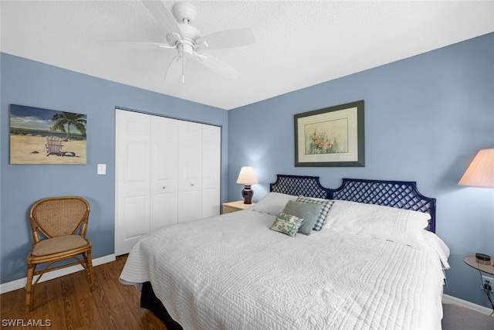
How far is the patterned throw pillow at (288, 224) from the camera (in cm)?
200.6
